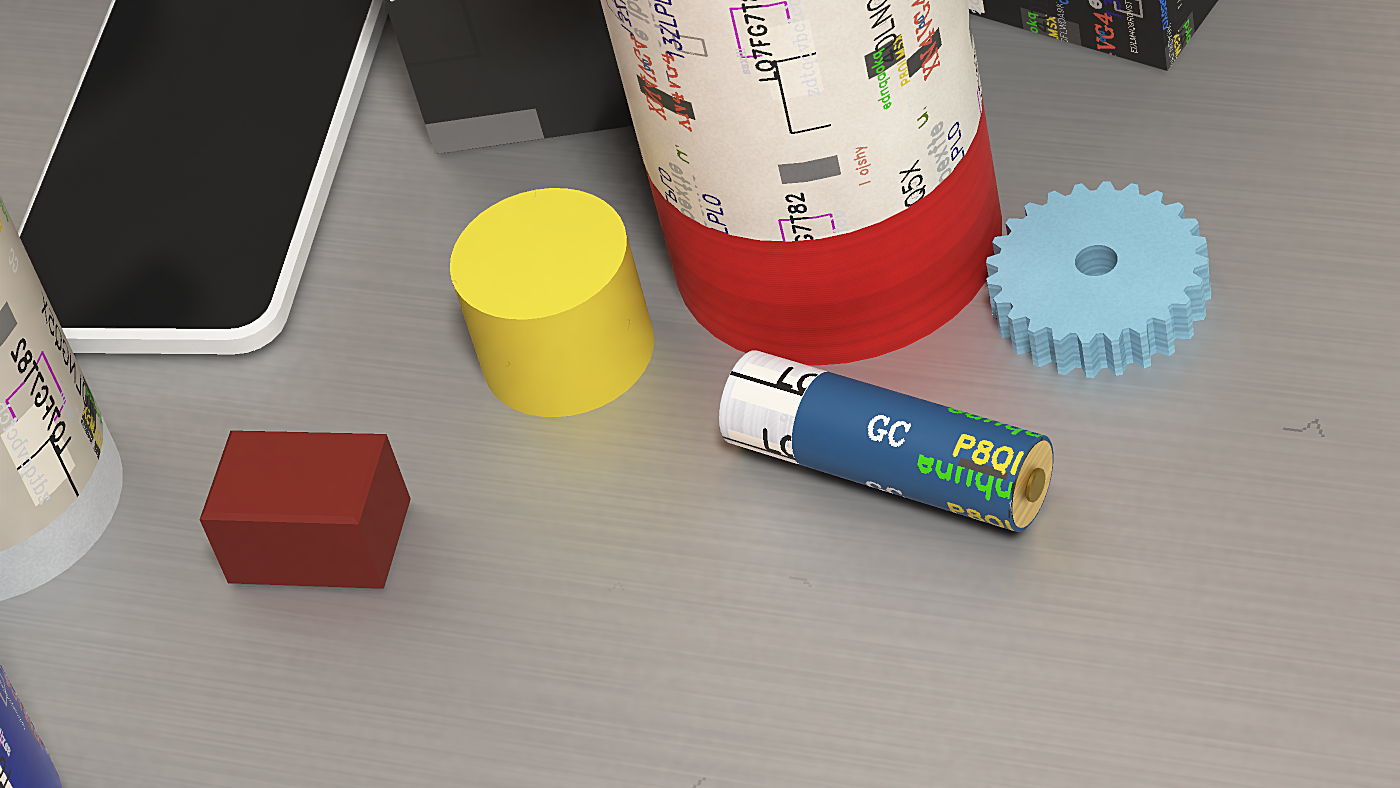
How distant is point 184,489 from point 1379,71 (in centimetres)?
28.9

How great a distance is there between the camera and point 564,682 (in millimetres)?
724

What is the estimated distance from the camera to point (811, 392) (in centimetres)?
73.7

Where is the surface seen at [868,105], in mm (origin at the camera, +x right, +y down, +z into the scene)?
(35, -60, 716)

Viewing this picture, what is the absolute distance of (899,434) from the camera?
72.6 cm

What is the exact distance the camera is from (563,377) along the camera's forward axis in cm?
76.4

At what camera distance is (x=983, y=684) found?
704 mm

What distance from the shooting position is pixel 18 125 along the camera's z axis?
0.873 m

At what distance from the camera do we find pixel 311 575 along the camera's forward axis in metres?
0.749

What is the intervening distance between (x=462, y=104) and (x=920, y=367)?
0.448 ft

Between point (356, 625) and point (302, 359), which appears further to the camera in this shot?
point (302, 359)

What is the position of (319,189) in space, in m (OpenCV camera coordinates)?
(-0.091, -0.049, 0.828)

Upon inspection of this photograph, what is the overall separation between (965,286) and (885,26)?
0.281 feet

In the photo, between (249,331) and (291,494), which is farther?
(249,331)

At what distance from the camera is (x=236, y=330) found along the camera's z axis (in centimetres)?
79.9

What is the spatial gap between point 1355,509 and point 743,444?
0.130 meters

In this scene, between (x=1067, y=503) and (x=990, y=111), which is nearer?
(x=1067, y=503)
